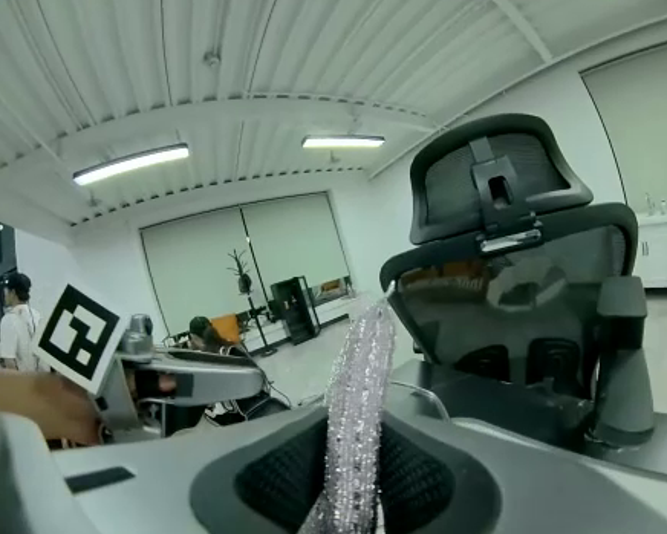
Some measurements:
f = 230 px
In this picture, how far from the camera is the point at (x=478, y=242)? About 0.327 m
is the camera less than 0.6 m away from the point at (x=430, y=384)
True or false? True
